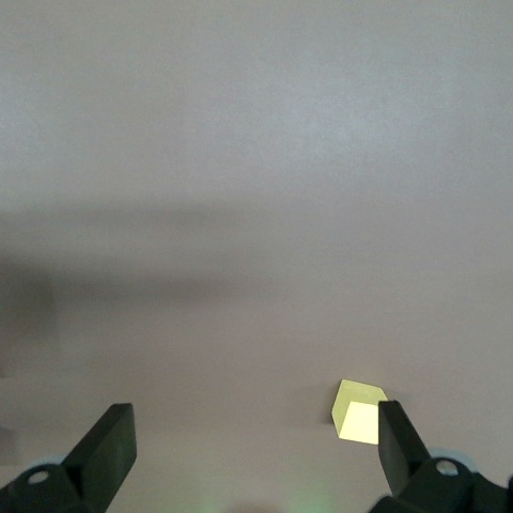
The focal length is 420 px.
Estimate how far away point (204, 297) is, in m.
0.57
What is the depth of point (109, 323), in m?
0.57
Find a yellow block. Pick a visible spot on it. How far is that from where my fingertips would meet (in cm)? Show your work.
Where the fingertips would meet: pixel (257, 408), depth ≈ 16.4 cm
Yellow block: pixel (359, 412), depth ≈ 56.2 cm
Forward = object depth − fingertip depth = 56.2 − 16.4 = 39.8 cm
Right of the fingertips ≈ 11.3 cm
Down from the fingertips ≈ 15.0 cm
Total distance = √(forward² + right² + down²) = √(39.8² + 11.3² + 15.0²) = 44.0 cm
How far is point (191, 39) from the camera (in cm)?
49.1
